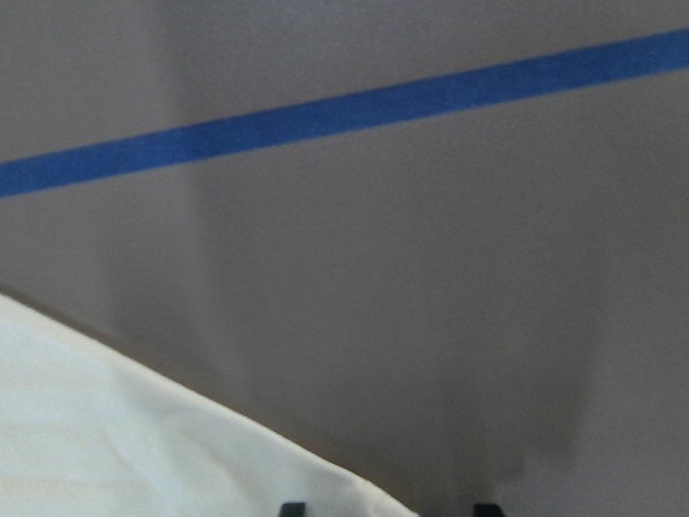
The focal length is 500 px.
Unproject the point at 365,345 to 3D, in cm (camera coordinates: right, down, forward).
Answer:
(0.6, 2.6, 15.0)

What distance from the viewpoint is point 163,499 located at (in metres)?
0.16

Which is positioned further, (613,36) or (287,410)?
(287,410)

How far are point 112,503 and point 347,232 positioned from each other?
11.4 cm

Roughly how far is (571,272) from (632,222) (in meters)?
0.02

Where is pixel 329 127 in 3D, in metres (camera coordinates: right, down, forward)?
(-0.004, -0.037, 0.142)

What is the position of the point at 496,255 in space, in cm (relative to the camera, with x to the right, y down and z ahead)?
(4.4, -0.1, 14.4)

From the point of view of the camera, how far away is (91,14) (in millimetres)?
142

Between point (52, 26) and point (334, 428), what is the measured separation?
0.471ft

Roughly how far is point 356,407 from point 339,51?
104 mm

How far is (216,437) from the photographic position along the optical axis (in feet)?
0.50

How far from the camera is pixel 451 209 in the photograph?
14.3 cm

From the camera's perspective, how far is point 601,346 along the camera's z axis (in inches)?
5.72

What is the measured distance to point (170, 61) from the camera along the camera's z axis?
0.14m

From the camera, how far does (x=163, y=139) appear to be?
0.15m

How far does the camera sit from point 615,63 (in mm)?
134

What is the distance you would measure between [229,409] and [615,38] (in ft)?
0.50

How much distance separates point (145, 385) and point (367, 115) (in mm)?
104

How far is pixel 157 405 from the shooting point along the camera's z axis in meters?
0.15
